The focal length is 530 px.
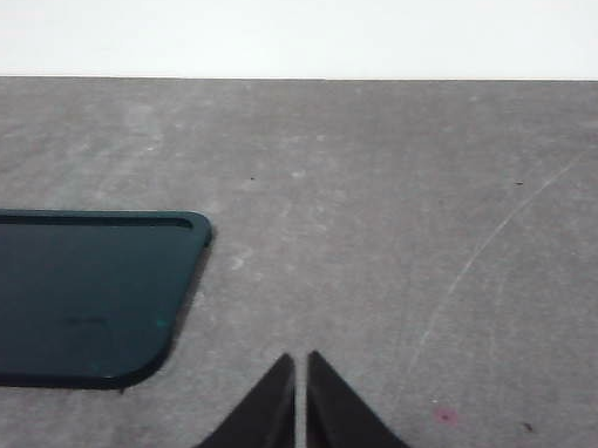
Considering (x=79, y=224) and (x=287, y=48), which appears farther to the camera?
(x=287, y=48)

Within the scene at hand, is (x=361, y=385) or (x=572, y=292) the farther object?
(x=572, y=292)

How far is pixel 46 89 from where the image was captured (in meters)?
0.669

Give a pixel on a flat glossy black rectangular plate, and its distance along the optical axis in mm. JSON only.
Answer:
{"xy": [42, 292], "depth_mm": 325}

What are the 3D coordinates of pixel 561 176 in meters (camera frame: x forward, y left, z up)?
(0.451, -0.221, 0.040)

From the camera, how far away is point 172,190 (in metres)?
0.441

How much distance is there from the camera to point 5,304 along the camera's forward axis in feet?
1.035

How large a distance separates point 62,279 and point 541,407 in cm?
28.3

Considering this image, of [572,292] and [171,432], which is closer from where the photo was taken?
[171,432]

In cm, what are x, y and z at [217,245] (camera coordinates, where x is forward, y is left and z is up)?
(37.1, 5.7, -1.5)

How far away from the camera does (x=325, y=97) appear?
0.631m

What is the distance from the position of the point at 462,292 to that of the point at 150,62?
1.768ft

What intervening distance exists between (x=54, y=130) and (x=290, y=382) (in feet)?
1.751

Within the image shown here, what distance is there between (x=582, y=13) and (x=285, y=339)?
1.868 ft

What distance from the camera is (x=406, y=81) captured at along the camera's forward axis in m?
0.680

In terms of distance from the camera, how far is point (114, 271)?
342 mm

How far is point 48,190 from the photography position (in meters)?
0.444

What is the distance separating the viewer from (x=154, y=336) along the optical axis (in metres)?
0.287
